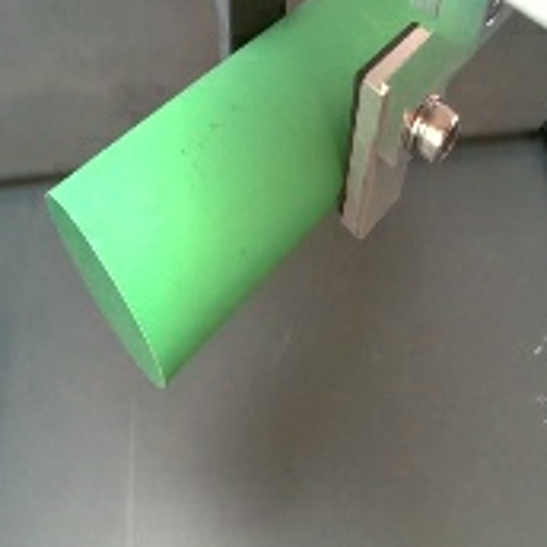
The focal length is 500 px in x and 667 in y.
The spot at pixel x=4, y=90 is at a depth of twenty-eight centimetres.
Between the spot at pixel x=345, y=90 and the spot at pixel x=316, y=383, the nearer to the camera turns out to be the spot at pixel x=345, y=90.
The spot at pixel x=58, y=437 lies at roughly twenty-three centimetres from the camera.
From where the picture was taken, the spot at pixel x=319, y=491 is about twenty-two centimetres away.
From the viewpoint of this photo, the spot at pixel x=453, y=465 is twenty-two centimetres away.
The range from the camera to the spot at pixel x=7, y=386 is twenty-four centimetres.
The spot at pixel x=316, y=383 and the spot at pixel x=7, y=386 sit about fifteen centimetres from each other.
